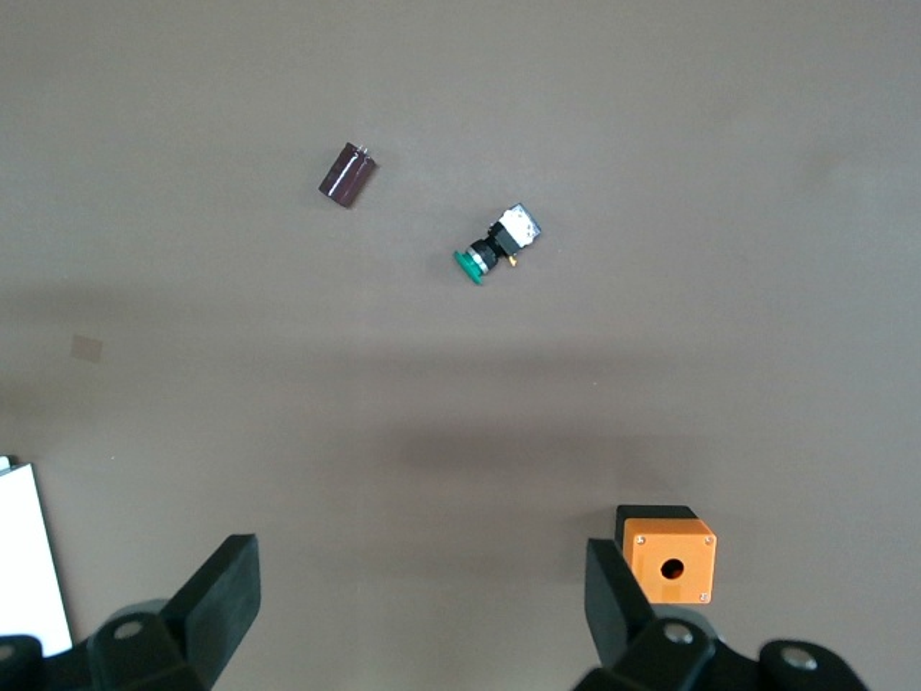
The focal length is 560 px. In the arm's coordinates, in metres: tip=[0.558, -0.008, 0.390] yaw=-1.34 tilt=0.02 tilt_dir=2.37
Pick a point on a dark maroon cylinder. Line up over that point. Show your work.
Dark maroon cylinder: at (353, 166)
Spot straight below the gripper: (456, 357)
Error right in the picture ~ -0.090 m
Error up in the picture ~ 0.180 m
Picture right, in the arm's axes = (cos(yaw), sin(yaw)) = (cos(-1.34), sin(-1.34)) = (0.229, -0.973)
Picture up, in the arm's axes = (-sin(yaw), cos(yaw)) = (0.973, 0.229)
Move = error right * picture right + error up * picture up = -0.090 * (0.229, -0.973) + 0.180 * (0.973, 0.229) = (0.155, 0.129) m
Target = tip + move = (0.558, -0.008) + (0.155, 0.129) = (0.713, 0.121) m
Distance to move = sqrt(0.155**2 + 0.129**2) = 0.202 m
Lined up before moving (within 0.02 m)? 0.202 >= 0.02, so no
